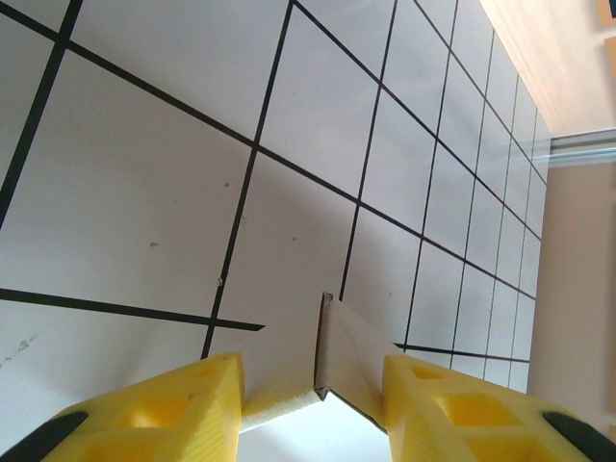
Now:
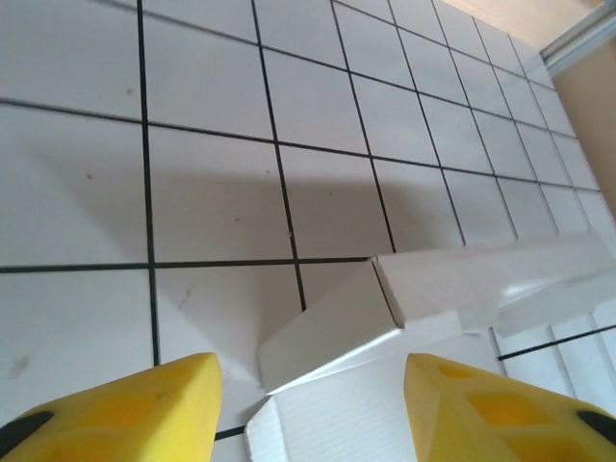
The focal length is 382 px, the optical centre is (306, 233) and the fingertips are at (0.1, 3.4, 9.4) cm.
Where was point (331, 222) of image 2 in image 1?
[278, 277]
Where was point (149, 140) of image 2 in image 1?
[59, 72]
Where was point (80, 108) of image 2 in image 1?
out of view
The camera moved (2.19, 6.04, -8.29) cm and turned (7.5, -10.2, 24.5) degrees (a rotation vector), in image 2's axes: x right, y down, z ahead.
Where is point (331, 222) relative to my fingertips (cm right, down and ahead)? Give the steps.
Same point in image 1: (278, 277)
Lens distortion: small
Corrected for the turn = (278, 277) rotated by (-7.5, 10.2, -24.5) degrees = (377, 321)
Parallax in y = 321 − 222 = 99 px
Pixels from centre = 321 − 233 = 88 px
Depth = (focal length × move down − pixels from centre × move ahead) ÷ parallax = (382 × 6.04 − 88 × (-8.29)) ÷ 99 = (2307.28 − (-729.52)) ÷ 99 = 3036.8 ÷ 99 = 30.7 cm
Right of the camera = (x − centre x) × depth ÷ focal length = (331 − 306) × 30.7 ÷ 382 = 2.0 cm
Down from the camera = (y − centre y) × depth ÷ focal length = (222 − 233) × 30.7 ÷ 382 = -0.9 cm
From the fingertips = (right, down, depth) − fingertips = (2.0, -0.9, 30.7) − (0.1, 3.4, 9.4) = (1.9, -4.3, 21.3) cm
Between the fingers? no
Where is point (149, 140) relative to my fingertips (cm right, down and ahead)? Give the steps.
Same point in image 1: (59, 72)
Lens distortion: small
Corrected for the turn = (59, 72) rotated by (-7.5, 10.2, -24.5) degrees = (122, 227)
Parallax in y = 227 − 140 = 87 px
Pixels from centre = 227 − 233 = -6 px
Depth = (focal length × move down − pixels from centre × move ahead) ÷ parallax = (382 × 6.04 − (-6) × (-8.29)) ÷ 87 = (2307.28 − 49.74) ÷ 87 = 2257.54 ÷ 87 = 25.9 cm
Right of the camera = (x − centre x) × depth ÷ focal length = (149 − 306) × 25.9 ÷ 382 = -10.6 cm
Down from the camera = (y − centre y) × depth ÷ focal length = (140 − 233) × 25.9 ÷ 382 = -6.3 cm
From the fingertips = (right, down, depth) − fingertips = (-10.6, -6.3, 25.9) − (0.1, 3.4, 9.4) = (-10.7, -9.7, 16.5) cm
Between the fingers? no
